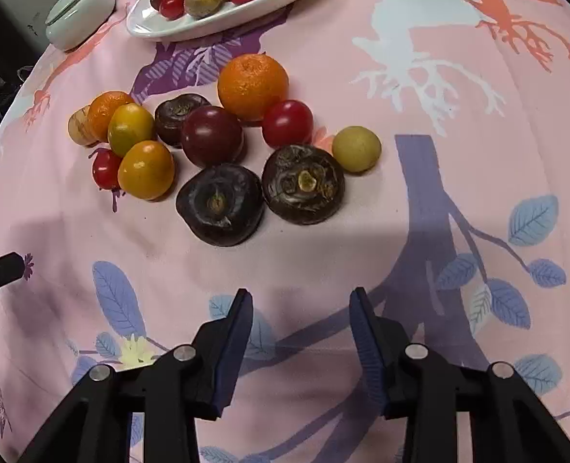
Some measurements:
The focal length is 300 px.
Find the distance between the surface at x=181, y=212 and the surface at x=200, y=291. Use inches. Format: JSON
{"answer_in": 2}
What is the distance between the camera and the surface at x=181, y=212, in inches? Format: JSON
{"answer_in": 6}
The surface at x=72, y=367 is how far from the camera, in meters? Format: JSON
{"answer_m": 0.17}
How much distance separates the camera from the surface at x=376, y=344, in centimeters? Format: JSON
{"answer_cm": 8}
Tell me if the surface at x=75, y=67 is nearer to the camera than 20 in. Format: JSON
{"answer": true}
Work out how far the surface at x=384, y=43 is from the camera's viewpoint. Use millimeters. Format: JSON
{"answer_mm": 186}
